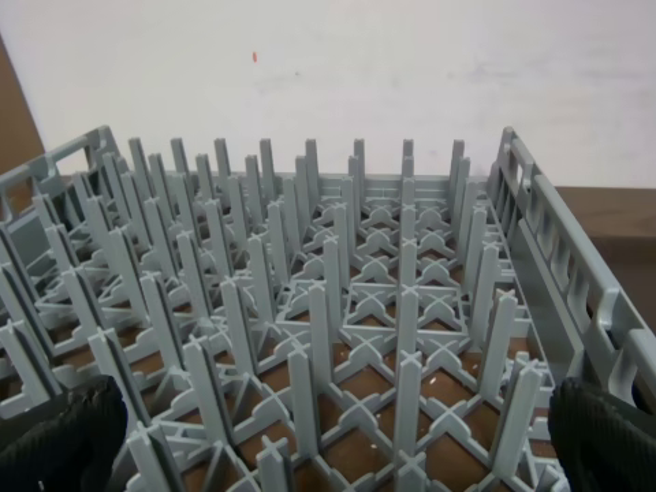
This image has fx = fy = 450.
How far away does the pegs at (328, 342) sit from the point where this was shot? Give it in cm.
27.9 cm
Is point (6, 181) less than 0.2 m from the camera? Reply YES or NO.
NO
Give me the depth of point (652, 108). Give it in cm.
52.0 cm
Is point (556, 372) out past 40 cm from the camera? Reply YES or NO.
NO
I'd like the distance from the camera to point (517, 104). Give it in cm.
54.1 cm
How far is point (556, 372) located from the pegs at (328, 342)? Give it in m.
0.150 m
